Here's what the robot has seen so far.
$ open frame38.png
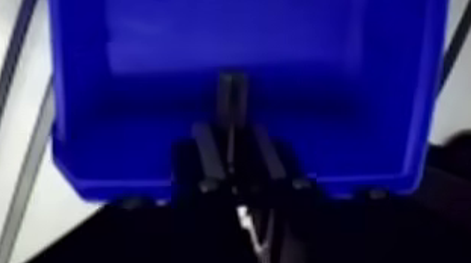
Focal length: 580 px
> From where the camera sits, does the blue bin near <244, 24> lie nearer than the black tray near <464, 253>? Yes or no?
No
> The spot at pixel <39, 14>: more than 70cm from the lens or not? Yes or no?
No
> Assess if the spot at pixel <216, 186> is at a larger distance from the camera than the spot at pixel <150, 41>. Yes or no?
No
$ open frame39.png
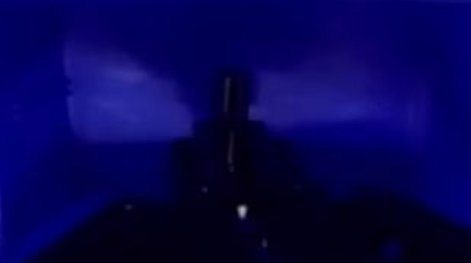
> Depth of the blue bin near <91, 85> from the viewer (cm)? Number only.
19.8
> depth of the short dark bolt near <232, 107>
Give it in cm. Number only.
17.5
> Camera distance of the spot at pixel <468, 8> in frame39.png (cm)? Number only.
17.1
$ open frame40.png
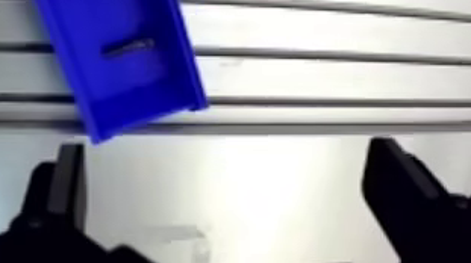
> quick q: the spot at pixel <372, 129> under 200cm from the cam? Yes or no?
Yes
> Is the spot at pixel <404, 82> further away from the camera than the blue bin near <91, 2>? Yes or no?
Yes
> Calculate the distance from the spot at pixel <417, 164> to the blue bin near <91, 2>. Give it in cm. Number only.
39.4
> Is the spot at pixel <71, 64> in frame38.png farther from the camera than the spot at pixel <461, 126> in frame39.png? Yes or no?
Yes
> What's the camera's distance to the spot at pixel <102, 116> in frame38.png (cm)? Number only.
28.7
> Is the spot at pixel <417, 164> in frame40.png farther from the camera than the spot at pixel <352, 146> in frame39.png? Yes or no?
No
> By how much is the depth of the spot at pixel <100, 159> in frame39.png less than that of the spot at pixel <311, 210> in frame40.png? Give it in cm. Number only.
43.6
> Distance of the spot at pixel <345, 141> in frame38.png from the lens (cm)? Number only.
29.2
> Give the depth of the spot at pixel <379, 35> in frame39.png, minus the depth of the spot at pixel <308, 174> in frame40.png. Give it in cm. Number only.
-42.1
